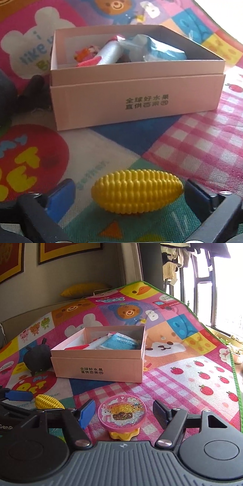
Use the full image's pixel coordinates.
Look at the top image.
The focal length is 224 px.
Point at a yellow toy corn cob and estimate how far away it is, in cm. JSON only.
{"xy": [137, 194], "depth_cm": 13.2}
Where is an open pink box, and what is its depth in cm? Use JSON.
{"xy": [137, 98], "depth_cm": 23.2}
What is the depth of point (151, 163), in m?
0.201
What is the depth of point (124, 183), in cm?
13.4
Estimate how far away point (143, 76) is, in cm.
22.2
